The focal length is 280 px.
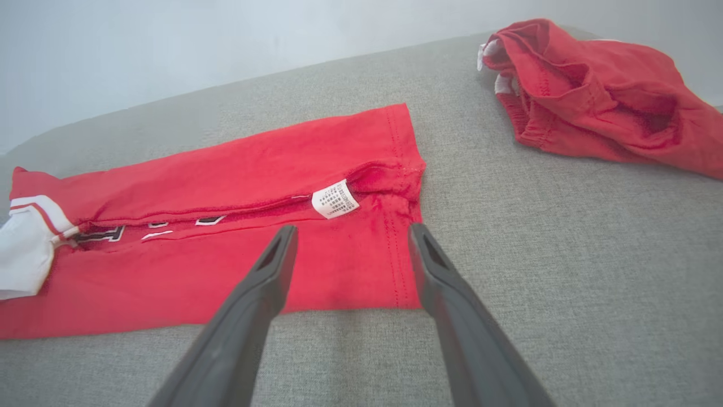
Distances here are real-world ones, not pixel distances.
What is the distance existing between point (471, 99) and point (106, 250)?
1.071 feet

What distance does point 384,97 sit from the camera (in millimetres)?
278

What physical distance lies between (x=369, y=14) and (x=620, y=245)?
1.661 feet

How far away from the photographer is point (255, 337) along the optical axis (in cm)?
7.2

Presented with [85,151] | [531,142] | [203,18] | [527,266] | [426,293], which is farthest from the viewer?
[203,18]

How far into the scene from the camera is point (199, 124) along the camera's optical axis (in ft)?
1.03

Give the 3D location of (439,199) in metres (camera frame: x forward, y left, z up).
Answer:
(0.189, -0.053, 0.017)

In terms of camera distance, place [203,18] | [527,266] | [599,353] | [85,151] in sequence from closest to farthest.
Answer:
[599,353] < [527,266] < [85,151] < [203,18]

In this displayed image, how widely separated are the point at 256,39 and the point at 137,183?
422 millimetres

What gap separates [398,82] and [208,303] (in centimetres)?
26.9

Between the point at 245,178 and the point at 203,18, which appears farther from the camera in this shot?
the point at 203,18

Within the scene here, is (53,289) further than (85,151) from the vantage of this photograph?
No

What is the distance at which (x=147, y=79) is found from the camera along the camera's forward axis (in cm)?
57.4

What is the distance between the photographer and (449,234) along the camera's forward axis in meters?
0.17

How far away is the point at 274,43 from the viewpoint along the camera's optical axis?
1.684 feet

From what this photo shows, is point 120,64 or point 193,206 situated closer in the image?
point 193,206

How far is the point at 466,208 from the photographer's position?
182 millimetres

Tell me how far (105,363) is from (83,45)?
27.26 inches

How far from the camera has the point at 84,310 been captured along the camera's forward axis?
7.25 inches

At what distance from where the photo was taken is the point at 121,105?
61.9 centimetres

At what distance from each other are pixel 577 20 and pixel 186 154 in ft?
2.06

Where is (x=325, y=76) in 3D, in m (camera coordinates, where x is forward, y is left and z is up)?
(0.346, 0.045, 0.184)

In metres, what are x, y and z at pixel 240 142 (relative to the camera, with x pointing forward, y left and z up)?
(0.229, 0.099, 0.068)
